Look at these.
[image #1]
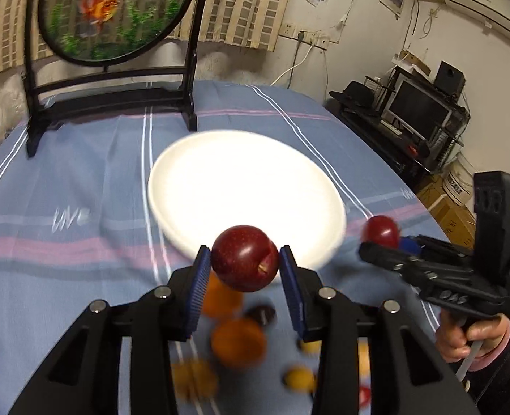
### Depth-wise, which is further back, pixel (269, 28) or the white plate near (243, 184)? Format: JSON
{"value": "pixel (269, 28)"}

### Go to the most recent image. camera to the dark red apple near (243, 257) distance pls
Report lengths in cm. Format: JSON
{"value_cm": 11.2}

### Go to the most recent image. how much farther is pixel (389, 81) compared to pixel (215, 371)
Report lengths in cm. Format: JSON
{"value_cm": 104.2}

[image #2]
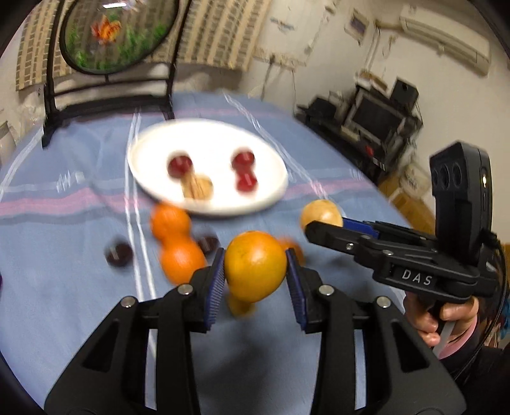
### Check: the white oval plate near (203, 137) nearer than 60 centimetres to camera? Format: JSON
{"value": true}

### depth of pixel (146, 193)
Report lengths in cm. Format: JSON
{"value_cm": 23.5}

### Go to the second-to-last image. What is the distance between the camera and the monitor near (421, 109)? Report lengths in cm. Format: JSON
{"value_cm": 103.4}

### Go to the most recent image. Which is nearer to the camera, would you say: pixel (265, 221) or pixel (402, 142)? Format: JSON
{"value": "pixel (265, 221)"}

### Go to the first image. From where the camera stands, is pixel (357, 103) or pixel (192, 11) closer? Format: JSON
{"value": "pixel (192, 11)"}

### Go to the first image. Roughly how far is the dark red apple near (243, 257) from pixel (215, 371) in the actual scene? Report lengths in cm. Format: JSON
{"value_cm": 12.7}

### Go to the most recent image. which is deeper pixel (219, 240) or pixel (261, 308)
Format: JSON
{"value": "pixel (219, 240)"}

